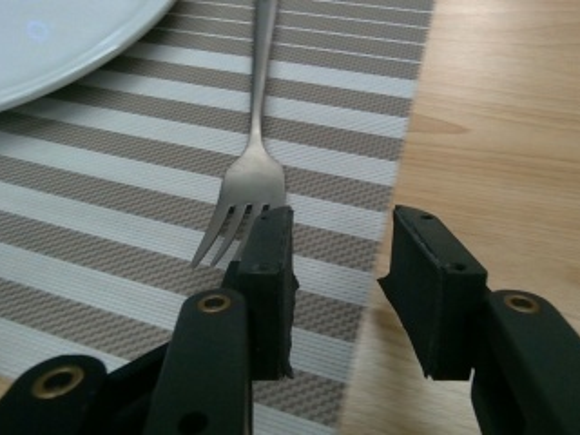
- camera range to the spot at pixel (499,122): 0.15 meters
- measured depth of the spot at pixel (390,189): 0.14 meters
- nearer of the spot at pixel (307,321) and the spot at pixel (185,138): the spot at pixel (307,321)
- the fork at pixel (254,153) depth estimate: 0.15 meters
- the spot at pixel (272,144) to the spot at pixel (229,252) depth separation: 0.02 meters
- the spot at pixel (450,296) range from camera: 0.07 meters
